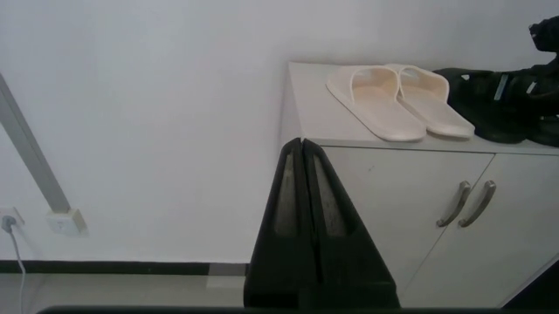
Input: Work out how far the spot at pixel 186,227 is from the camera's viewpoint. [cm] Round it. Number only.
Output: 69
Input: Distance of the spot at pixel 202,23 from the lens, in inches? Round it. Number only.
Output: 17
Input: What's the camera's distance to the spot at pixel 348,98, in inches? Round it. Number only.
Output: 13
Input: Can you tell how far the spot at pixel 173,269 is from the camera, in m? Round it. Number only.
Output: 0.77
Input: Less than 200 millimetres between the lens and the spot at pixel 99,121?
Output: No
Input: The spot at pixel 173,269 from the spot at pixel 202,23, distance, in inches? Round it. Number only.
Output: 25
